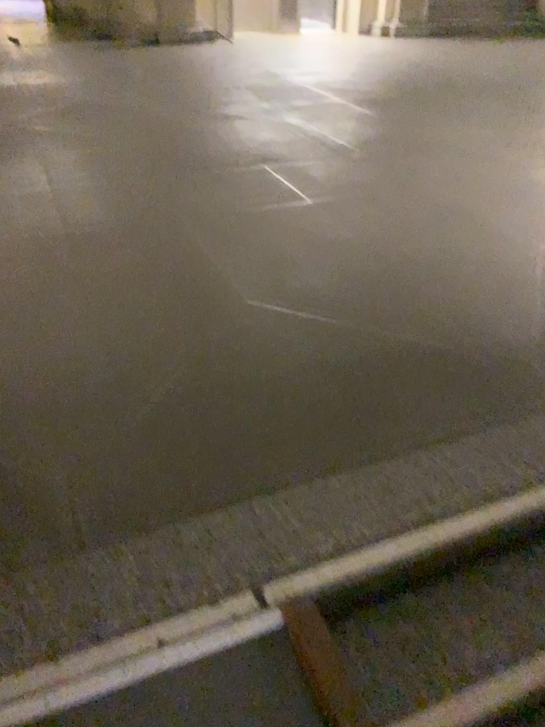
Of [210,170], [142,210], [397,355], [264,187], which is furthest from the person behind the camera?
[210,170]

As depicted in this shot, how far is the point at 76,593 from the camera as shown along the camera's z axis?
1346 millimetres

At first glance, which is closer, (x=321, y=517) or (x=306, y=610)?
(x=306, y=610)

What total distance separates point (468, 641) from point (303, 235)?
2.14m

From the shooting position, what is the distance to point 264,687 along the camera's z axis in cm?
121

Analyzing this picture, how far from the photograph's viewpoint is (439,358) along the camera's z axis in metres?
2.19

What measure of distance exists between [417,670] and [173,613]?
22.2 inches

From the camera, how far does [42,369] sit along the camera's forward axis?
2.07 metres

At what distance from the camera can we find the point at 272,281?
2.66 m

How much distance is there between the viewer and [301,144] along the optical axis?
467 cm

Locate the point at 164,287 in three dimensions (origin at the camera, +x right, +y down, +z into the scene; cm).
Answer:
(-46, -30, 260)

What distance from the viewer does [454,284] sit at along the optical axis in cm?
269

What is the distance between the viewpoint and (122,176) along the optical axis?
3898 mm

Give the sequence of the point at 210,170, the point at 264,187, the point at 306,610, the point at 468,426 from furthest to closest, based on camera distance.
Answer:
the point at 210,170 → the point at 264,187 → the point at 468,426 → the point at 306,610

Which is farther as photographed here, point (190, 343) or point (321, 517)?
point (190, 343)

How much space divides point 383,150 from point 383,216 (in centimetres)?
144

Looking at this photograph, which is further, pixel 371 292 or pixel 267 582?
pixel 371 292

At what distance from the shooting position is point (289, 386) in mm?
2025

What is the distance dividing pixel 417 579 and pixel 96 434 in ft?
3.26

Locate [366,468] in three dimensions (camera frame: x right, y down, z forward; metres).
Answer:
(0.27, 0.32, 1.71)

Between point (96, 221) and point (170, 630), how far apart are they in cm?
245

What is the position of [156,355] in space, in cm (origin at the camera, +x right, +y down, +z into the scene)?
(-41, 0, 217)

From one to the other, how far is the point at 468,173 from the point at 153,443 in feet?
10.7
